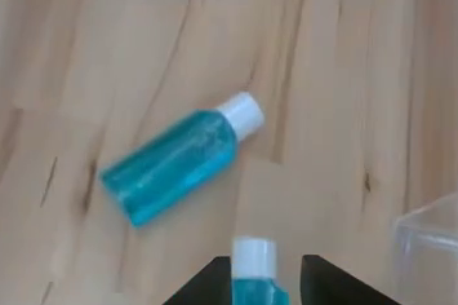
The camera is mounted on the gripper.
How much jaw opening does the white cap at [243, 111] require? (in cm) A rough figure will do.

2 cm.

